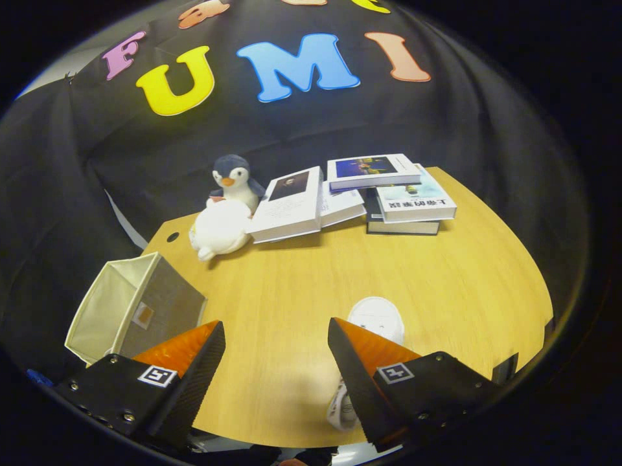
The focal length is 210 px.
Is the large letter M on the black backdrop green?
No, the large letter M is blue.
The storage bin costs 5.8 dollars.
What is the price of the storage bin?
5.8 dollars
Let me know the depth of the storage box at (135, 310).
Somewhere near 8.2 inches.
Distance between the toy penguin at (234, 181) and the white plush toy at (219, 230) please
~6.4 inches
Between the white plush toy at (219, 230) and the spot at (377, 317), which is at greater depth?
That's the white plush toy.
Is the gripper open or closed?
It is open.
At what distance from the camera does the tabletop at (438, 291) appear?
Maybe 12.4 inches.
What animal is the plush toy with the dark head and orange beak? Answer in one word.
Penguin
